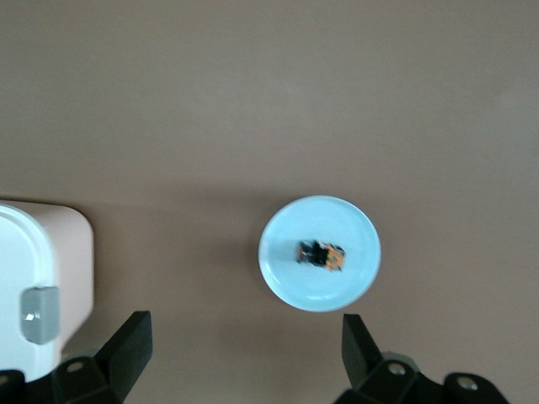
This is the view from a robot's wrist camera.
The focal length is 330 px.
The estimated width of the blue plate is 188 millimetres.
Looking through the camera, the blue plate is about 506 millimetres away.
